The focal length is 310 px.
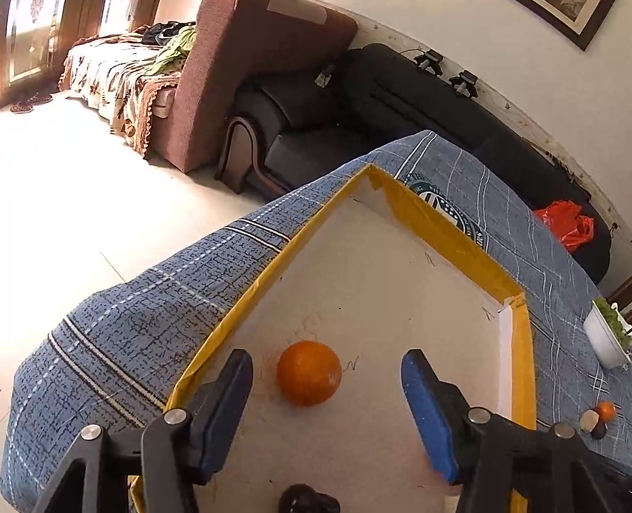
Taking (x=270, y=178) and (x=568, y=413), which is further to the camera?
(x=270, y=178)

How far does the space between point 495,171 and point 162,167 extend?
5.366ft

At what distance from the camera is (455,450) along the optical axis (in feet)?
0.197

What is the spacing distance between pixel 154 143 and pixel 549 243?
165.5 cm

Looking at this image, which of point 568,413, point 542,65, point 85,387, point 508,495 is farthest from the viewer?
point 542,65

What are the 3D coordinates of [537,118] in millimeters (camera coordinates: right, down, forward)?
(1211, -789, 1242)

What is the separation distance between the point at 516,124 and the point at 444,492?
1.806 metres

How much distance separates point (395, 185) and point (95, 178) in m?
1.439

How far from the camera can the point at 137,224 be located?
3.558 ft

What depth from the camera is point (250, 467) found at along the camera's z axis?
123 millimetres

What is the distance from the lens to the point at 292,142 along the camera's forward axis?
1.166 m

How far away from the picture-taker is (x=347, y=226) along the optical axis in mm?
268

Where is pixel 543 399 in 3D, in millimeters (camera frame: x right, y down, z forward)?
(258, 158, 247)

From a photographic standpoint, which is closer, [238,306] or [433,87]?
[238,306]

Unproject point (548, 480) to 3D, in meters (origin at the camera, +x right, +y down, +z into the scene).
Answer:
(0.058, 0.055, 0.044)

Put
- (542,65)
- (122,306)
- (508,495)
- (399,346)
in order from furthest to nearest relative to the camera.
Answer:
(542,65)
(399,346)
(122,306)
(508,495)

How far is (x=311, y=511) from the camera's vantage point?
10.0cm

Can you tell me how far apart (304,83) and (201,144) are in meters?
0.555

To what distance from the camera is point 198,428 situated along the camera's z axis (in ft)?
0.222

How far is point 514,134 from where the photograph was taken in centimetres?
127.9

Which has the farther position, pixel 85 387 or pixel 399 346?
pixel 399 346

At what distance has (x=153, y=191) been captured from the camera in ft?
4.023

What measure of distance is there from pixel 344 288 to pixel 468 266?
165 millimetres
